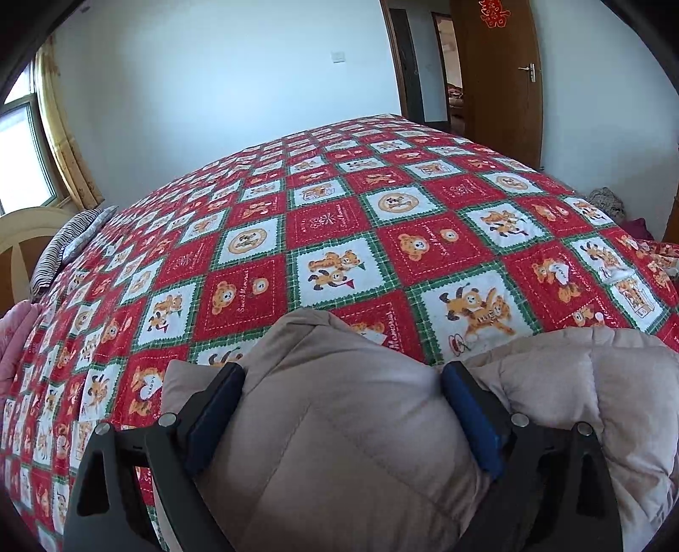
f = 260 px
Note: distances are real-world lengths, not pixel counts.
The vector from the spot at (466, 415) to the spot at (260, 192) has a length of 45.6 centimetres.
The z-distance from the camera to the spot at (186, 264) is 29.7 centimetres.
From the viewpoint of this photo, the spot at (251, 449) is 8.1 centimetres away.
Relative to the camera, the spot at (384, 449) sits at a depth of 8.3 centimetres.
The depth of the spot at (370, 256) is 23.9 centimetres.
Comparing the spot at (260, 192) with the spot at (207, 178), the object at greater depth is the spot at (207, 178).
